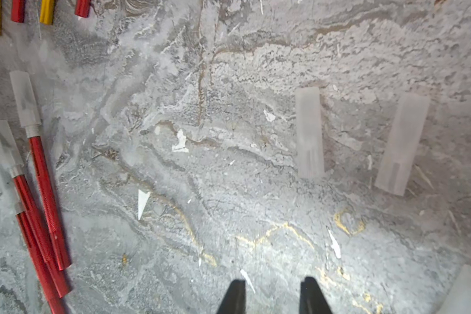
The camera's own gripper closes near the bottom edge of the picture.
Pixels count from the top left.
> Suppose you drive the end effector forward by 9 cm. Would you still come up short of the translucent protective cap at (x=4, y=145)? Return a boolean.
True
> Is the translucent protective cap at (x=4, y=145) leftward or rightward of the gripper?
Left
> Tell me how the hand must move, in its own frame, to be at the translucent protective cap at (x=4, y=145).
Left by 22.3 cm, down by 3.1 cm and forward by 14.4 cm
